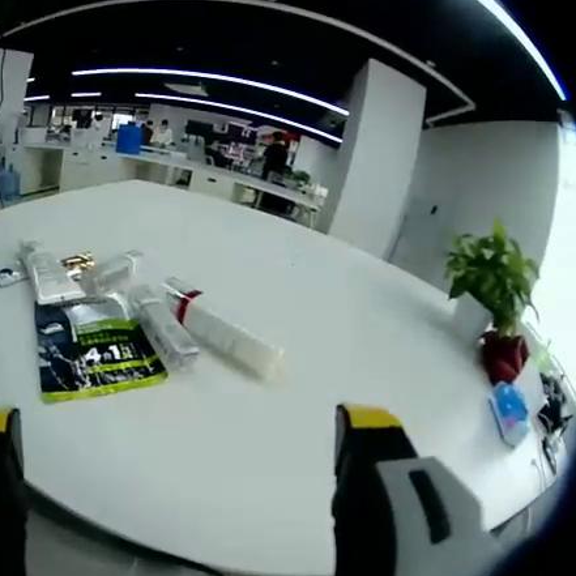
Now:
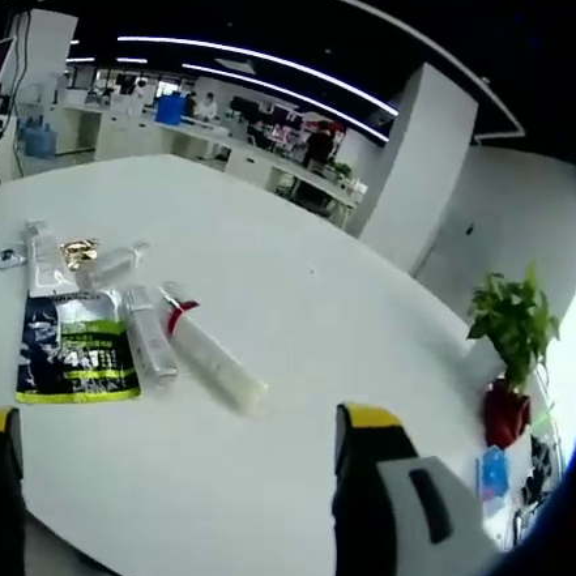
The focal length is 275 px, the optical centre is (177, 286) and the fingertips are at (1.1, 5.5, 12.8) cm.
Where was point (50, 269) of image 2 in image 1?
[53, 280]
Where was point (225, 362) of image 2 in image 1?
[240, 337]
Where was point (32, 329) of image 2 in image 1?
[46, 334]
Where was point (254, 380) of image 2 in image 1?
[269, 347]
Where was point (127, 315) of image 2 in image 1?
[137, 311]
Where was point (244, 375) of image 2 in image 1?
[259, 344]
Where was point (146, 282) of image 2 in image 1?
[149, 282]
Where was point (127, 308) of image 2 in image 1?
[135, 306]
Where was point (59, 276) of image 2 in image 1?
[63, 285]
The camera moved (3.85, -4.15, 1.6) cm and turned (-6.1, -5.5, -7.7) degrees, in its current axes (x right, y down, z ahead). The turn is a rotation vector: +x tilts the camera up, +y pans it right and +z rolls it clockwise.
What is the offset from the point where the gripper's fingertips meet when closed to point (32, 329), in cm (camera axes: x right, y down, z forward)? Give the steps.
Match in image 1: (46, 334)
Lens distortion: too large to triangulate
Depth ≈ 25.7 cm
Right of the camera ≈ -15.3 cm
Down from the camera ≈ 4.5 cm
From the fingertips = (right, down, depth) − fingertips = (-15.3, 4.5, 25.7) − (1.1, 5.5, 12.8) = (-16.4, -1.0, 12.9) cm
Would closing now pinch that exact spot? no
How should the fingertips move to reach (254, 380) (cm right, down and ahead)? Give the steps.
Match in image 1: (269, 347)
Lens distortion: small
Corrected for the turn = (269, 347) rotated by (6.1, 5.5, 7.7) degrees = (290, 332)
Shift in y = 332 − 380 = -48 px
Pixels from centre = 332 − 286 = 46 px
Depth = (focal length × move down − pixels from centre × move ahead) ÷ shift = (275 × (-4.15) − 46 × 1.6) ÷ (-48) = (-1141.25 − 73.6) ÷ (-48) = -1214.85 ÷ (-48) = 25.3 cm
Right of the camera ≈ 7.5 cm
Down from the camera ≈ 9.2 cm
From the fingertips = (right, down, depth) − fingertips = (7.5, 9.2, 25.3) − (1.1, 5.5, 12.8) = (6.4, 3.7, 12.5) cm
Would closing now pinch that exact spot? no
